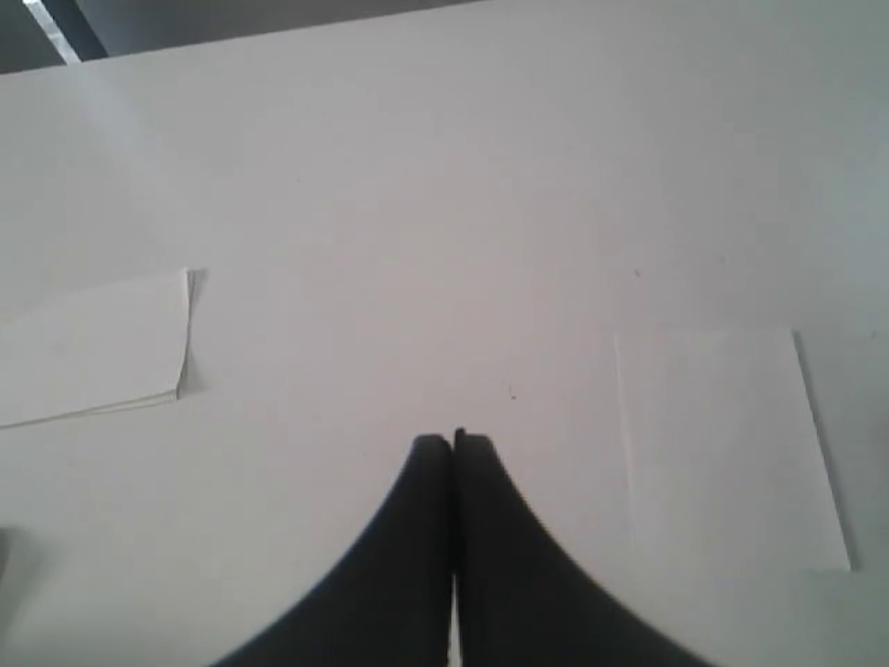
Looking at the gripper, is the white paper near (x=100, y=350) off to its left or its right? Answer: left
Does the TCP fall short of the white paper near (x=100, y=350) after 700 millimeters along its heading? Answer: nope
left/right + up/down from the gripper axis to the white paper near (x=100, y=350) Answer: left: 238 millimeters / down: 127 millimeters
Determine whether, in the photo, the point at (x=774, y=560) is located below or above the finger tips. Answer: below
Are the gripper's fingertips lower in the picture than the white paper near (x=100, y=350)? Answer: yep
